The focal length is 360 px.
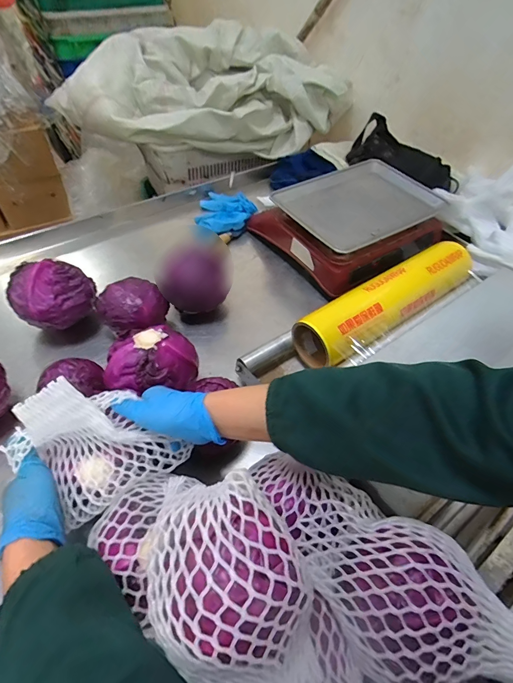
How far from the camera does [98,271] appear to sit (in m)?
0.782

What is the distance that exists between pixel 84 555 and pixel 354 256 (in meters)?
0.628

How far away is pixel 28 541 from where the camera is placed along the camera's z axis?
12.93 inches

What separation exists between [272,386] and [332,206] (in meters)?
0.527

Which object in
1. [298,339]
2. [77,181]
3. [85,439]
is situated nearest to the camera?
[85,439]

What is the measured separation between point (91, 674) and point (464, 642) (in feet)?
0.867

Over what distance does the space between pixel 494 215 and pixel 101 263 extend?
91.1 cm

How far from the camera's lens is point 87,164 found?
4.776ft

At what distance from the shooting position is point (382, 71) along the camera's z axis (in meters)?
1.107

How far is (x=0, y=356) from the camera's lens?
2.119 feet

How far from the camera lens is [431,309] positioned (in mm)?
609

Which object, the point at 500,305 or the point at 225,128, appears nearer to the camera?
the point at 500,305

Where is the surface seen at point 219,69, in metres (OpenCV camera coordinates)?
(-0.126, -0.928, 1.233)

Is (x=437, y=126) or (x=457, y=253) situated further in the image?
(x=437, y=126)

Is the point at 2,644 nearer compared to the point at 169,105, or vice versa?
the point at 2,644

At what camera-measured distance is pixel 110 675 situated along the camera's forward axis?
0.230 m

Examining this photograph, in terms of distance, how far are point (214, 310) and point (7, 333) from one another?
383 mm

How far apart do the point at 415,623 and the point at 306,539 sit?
0.107m

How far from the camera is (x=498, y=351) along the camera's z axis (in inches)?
21.69

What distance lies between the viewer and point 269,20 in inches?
56.46

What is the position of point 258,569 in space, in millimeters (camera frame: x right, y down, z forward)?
(2, 164, 260)

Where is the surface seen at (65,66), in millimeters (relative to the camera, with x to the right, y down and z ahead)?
(-871, -1253, 1647)

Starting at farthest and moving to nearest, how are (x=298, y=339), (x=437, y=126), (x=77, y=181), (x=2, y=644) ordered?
(x=77, y=181)
(x=437, y=126)
(x=298, y=339)
(x=2, y=644)
